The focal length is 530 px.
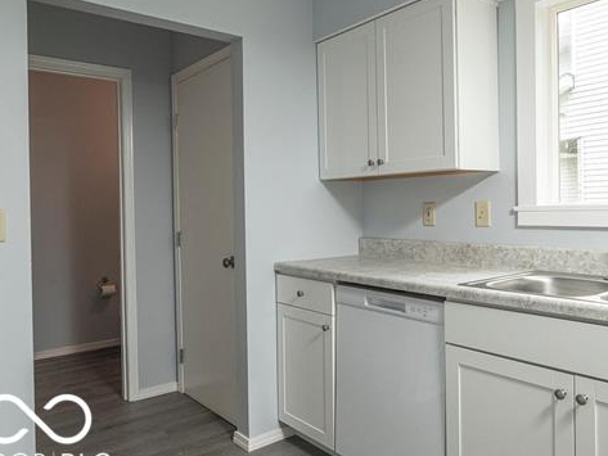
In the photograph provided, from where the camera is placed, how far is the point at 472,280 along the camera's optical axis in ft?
6.30

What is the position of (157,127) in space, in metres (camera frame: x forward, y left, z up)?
(3.43, 0.93, 0.64)

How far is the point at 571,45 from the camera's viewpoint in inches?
85.6

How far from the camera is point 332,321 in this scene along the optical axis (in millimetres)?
2333

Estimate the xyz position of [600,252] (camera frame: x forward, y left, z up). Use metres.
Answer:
(1.95, -1.12, -0.09)

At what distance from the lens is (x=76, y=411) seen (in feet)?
10.6

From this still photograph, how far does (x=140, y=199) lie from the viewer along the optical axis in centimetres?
337

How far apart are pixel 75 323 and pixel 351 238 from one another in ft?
9.24

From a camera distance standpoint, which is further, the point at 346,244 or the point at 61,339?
the point at 61,339

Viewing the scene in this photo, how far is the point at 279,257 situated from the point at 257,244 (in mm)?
148

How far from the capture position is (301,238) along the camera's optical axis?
2797mm

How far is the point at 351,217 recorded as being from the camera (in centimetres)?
300

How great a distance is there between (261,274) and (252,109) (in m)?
0.81

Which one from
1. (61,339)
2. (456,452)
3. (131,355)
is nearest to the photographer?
(456,452)

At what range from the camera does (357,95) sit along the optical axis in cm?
260

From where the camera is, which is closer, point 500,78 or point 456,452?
point 456,452

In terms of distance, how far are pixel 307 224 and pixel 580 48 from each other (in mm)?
1497

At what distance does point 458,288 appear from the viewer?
1.75m

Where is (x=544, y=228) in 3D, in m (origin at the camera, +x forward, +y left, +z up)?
(2.14, -0.99, 0.00)

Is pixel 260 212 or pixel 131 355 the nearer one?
pixel 260 212

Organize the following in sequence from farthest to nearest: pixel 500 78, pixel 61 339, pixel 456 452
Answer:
pixel 61 339, pixel 500 78, pixel 456 452

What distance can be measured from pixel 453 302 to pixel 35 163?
12.6 ft

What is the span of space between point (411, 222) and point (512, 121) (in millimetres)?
729
